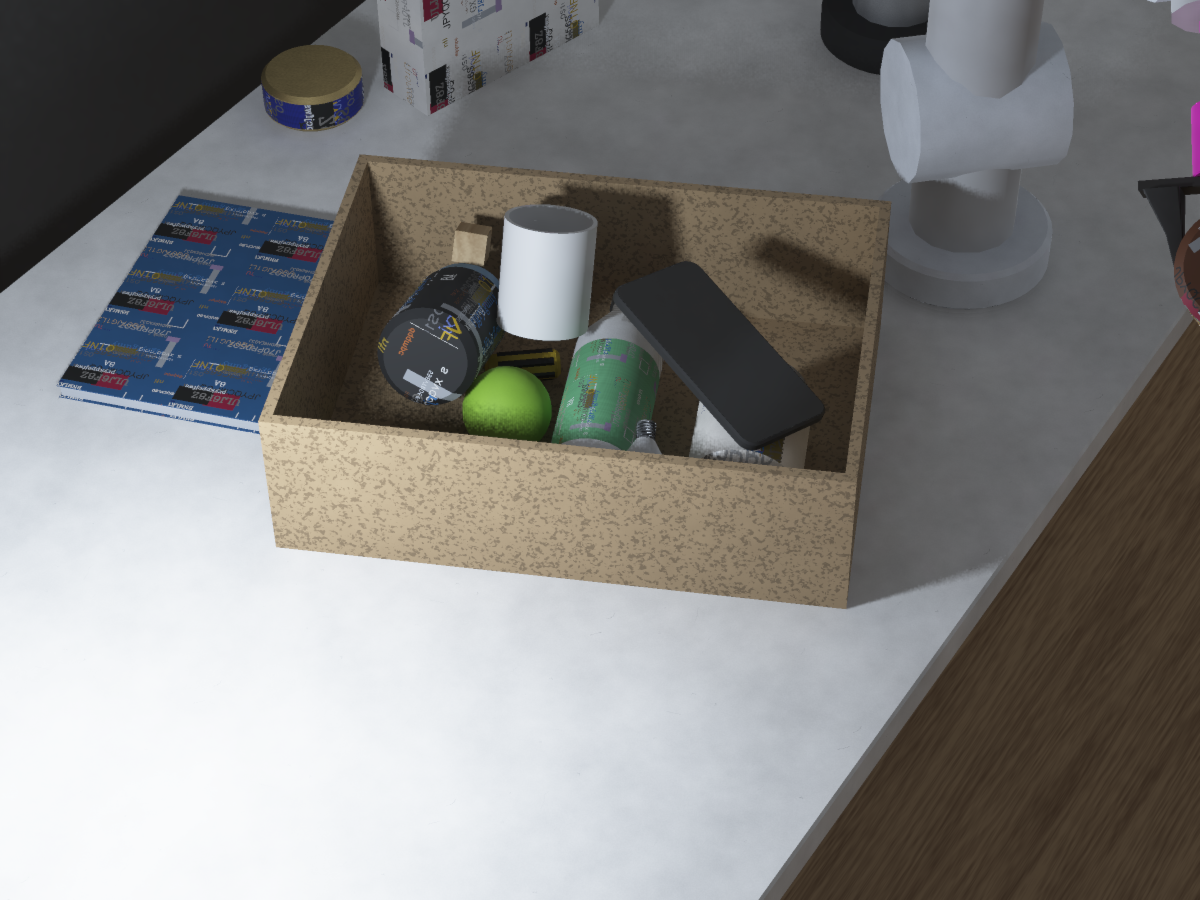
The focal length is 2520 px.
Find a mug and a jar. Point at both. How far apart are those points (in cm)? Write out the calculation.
Mug: pixel (546, 272), depth ≈ 178.4 cm
Jar: pixel (442, 335), depth ≈ 177.4 cm
Gap in the image plane ≈ 8.6 cm
Depth gap = 178.4 - 177.4 = 1.0 cm
Straight-line distance = √(gap in the image plane² + depth gap²) = √(8.6² + 1.0²) = 8.7 cm
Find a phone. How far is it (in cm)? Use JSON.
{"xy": [719, 355], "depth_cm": 175.3}
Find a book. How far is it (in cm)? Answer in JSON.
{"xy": [202, 315], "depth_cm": 193.4}
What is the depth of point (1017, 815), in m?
2.710
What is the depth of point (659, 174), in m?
2.077
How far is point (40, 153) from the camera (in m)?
2.151
